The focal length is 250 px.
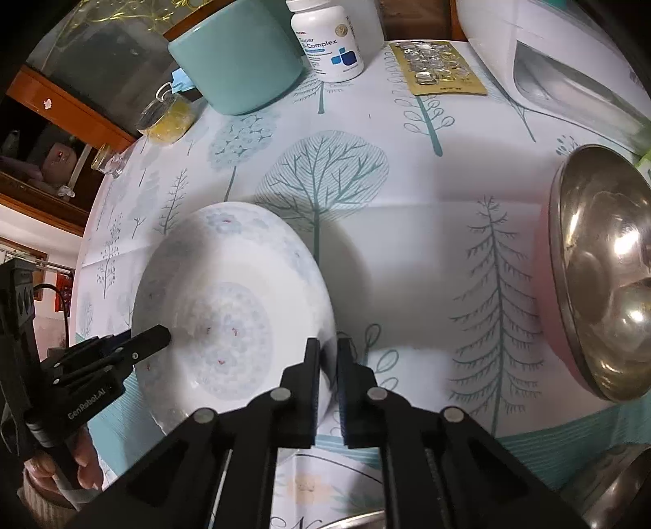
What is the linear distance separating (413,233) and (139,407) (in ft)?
1.008

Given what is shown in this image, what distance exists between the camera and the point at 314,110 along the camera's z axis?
184mm

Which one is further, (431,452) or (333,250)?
(333,250)

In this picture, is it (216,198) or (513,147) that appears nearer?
(513,147)

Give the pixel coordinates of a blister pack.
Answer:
[440,69]

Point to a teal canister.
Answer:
(240, 61)

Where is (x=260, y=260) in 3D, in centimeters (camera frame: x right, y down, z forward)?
(-4.4, -1.3, 15.9)

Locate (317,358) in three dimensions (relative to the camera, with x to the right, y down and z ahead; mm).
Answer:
(-4, 34, 106)

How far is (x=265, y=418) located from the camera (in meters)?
0.064

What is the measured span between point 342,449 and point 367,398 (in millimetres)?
81

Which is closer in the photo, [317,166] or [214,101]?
[317,166]

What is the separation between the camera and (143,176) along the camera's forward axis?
0.878 ft

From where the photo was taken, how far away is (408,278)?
0.443 feet

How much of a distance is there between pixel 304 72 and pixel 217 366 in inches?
11.82

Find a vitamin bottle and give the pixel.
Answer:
(330, 41)

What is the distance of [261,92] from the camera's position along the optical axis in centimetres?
18.9

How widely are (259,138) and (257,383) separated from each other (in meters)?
0.204

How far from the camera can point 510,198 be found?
0.122 meters

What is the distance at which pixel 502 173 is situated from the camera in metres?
0.126

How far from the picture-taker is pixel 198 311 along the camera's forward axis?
0.172 m
